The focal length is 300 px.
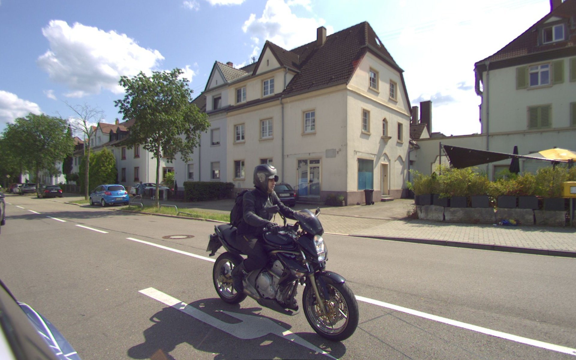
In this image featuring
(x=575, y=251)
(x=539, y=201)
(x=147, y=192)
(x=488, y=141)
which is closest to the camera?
(x=575, y=251)

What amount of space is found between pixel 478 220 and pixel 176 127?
14138mm

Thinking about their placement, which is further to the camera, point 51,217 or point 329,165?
point 329,165

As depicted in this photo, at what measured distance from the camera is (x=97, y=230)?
964 centimetres

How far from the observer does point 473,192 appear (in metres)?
11.0

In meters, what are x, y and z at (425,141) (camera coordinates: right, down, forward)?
(12.52, -3.20, 26.45)

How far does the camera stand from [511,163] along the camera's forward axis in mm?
22545

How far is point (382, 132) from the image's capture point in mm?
21582

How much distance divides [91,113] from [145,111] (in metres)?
12.0

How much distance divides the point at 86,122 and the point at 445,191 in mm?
25804

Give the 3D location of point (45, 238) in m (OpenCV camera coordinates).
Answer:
(-6.65, 1.61, 8.37)

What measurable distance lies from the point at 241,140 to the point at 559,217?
20288 mm

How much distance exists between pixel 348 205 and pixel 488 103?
15.2m

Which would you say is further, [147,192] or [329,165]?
[147,192]

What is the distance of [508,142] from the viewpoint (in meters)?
22.7

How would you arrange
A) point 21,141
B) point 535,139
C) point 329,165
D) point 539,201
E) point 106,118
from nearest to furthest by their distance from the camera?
point 539,201
point 329,165
point 535,139
point 106,118
point 21,141

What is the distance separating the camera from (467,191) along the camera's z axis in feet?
35.8

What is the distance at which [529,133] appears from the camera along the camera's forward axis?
72.1ft

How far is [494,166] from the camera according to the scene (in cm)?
2328

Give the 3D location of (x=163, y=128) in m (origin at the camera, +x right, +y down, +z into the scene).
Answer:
(-6.08, -2.49, 15.16)

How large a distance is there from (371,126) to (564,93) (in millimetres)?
13758

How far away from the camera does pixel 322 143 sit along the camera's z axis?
19.2m

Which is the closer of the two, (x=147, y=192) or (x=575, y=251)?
(x=575, y=251)
